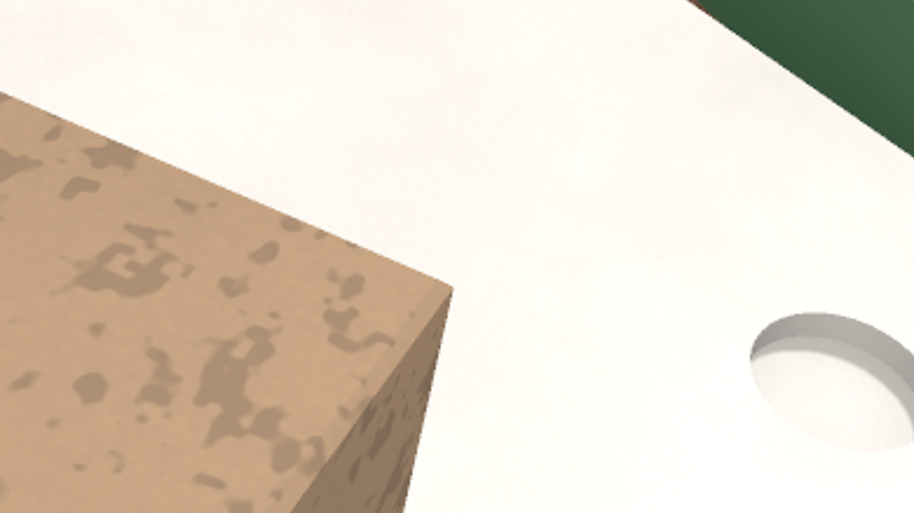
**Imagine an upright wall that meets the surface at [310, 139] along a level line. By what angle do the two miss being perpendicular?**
roughly 0 deg

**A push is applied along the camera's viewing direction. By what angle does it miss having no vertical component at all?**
roughly 41 deg

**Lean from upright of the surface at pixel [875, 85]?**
roughly 0 deg

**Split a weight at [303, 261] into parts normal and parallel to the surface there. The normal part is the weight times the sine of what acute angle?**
roughly 90 deg

